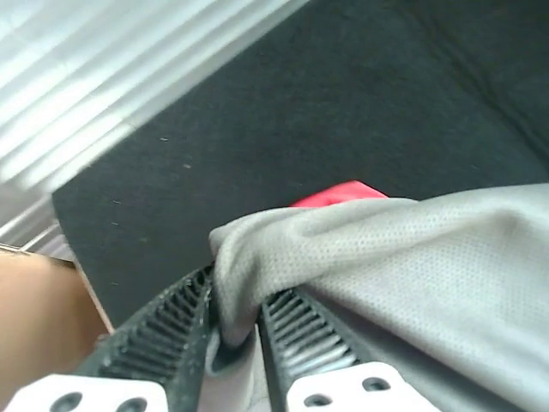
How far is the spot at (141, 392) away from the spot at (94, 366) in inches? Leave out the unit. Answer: 0.5
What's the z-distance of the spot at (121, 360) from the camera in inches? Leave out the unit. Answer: 3.2
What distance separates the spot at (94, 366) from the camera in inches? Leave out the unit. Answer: 3.1
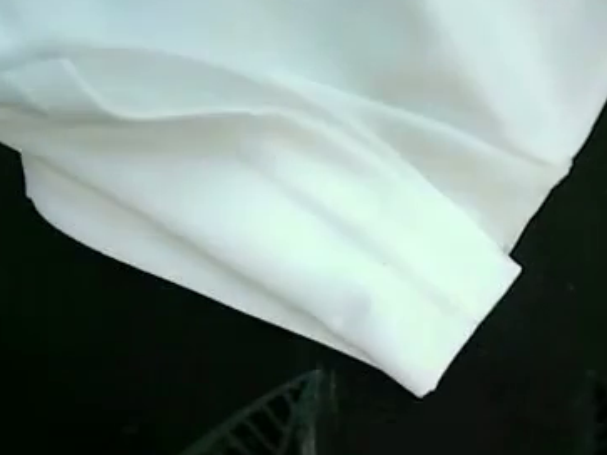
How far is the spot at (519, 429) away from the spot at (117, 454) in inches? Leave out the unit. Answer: 4.2
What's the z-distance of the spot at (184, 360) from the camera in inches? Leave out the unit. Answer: 7.6
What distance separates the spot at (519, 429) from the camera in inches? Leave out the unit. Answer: 7.5
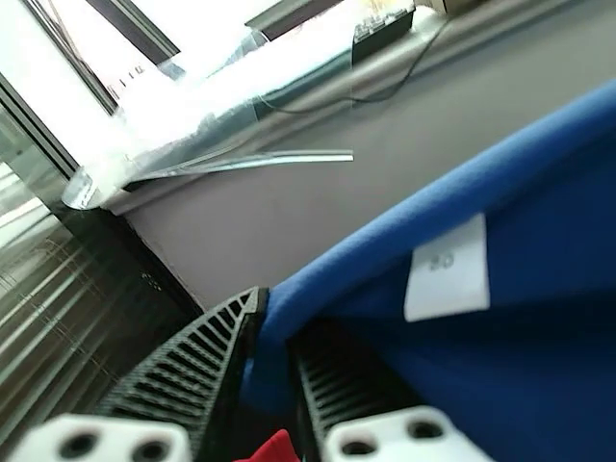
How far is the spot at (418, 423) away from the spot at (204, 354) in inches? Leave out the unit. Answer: 1.9
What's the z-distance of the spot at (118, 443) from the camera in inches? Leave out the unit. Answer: 2.7
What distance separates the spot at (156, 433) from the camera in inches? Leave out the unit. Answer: 2.8
